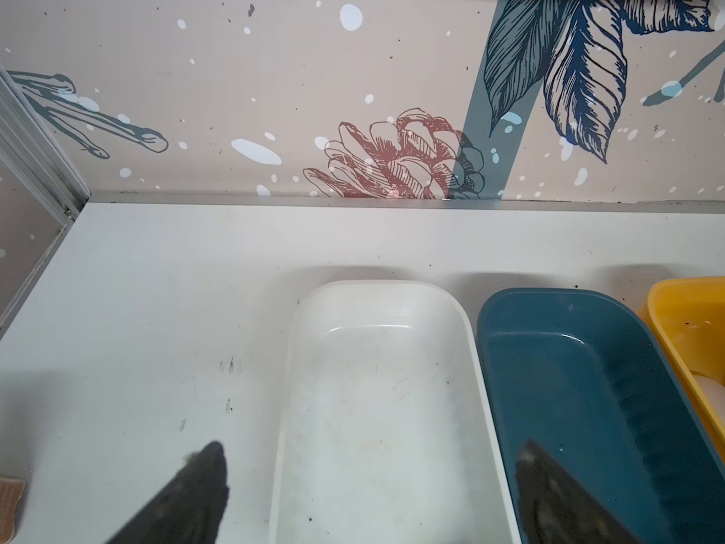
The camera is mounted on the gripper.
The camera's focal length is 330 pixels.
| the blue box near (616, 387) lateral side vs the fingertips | Right. |
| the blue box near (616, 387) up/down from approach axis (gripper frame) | Down by 16.5 cm. |
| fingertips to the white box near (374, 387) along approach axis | 18.1 cm. |
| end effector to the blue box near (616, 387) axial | 18.5 cm. |
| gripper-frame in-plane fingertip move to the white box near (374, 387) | Right by 0.6 cm and down by 16.0 cm. |
